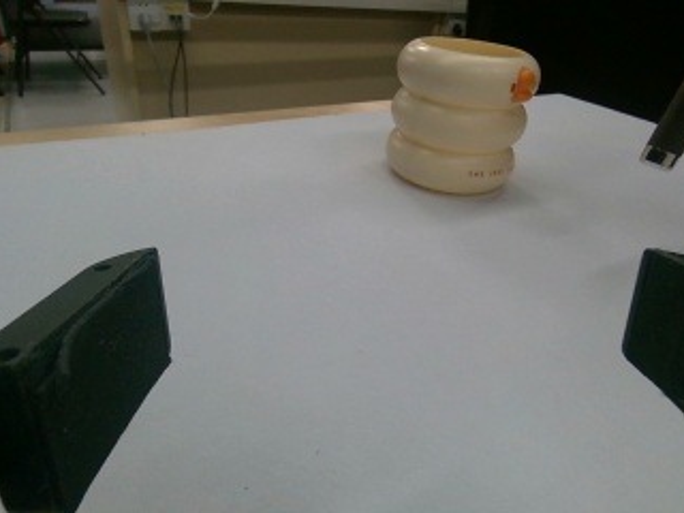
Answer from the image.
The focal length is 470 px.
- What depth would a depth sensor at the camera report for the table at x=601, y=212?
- 1.2 ft.
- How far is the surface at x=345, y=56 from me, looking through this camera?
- 5.5 ft.
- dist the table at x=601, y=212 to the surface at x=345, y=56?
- 4.9 ft.
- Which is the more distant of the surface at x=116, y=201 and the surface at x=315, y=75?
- The surface at x=315, y=75.
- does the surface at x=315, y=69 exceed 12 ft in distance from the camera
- No.
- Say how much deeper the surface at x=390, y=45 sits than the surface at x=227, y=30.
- 0.8 ft.
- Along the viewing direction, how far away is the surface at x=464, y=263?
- 0.9 ft.
